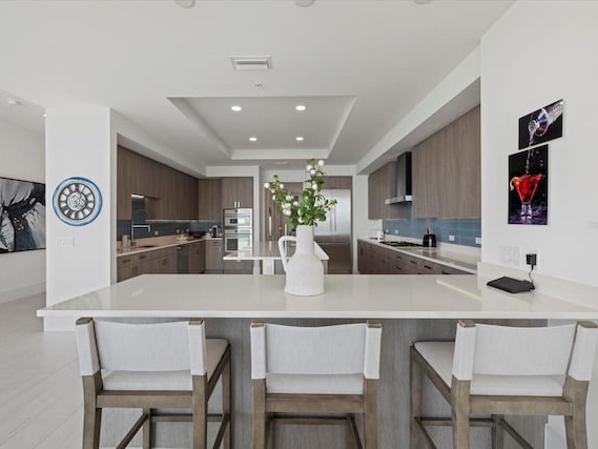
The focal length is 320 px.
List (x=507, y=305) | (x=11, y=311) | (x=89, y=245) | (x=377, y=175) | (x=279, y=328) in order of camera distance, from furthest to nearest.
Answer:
(x=377, y=175)
(x=11, y=311)
(x=89, y=245)
(x=507, y=305)
(x=279, y=328)

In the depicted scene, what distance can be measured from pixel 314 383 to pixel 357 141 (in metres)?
4.58

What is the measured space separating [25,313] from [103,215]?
2079mm

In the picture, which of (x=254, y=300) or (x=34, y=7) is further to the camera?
(x=34, y=7)

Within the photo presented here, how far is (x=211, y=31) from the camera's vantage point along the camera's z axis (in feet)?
7.16

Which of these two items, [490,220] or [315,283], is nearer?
[315,283]

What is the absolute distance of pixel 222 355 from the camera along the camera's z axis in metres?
1.49

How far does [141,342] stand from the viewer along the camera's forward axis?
1.18 metres

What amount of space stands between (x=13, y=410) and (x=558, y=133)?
3.72 metres

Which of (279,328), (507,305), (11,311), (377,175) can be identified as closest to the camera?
(279,328)

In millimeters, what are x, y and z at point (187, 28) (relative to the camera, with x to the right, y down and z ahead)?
(-748, -1310, 2154)

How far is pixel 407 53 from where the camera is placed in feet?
8.23

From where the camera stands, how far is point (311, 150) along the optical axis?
6.60 m

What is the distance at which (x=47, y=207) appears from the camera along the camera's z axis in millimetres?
3585

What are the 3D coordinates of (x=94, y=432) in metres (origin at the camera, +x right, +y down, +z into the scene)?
(-0.77, 0.78, 1.20)

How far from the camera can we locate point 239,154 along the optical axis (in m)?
6.62

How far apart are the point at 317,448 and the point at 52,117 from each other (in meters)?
4.22

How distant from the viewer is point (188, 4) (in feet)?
6.27

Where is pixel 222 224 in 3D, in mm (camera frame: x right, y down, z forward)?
(-1841, -1, 7714)

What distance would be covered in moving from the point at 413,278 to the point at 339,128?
3.17 metres

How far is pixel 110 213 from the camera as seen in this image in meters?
3.65

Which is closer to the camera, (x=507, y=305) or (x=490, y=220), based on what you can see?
(x=507, y=305)

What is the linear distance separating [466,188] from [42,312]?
3425mm
